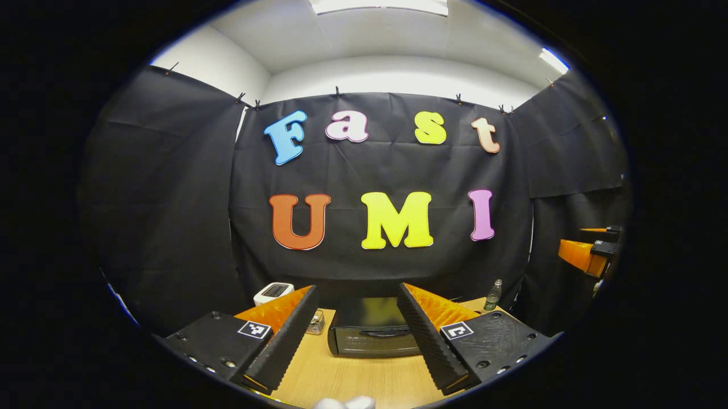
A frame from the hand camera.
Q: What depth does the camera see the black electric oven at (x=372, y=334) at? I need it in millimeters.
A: 324 millimeters
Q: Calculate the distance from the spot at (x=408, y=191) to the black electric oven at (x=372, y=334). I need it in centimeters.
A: 65 centimeters
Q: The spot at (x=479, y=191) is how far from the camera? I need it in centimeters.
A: 74 centimeters
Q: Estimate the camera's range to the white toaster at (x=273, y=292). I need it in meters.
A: 0.54 meters
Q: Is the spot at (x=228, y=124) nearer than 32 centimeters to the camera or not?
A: no
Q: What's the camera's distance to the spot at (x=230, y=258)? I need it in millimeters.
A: 683 millimeters
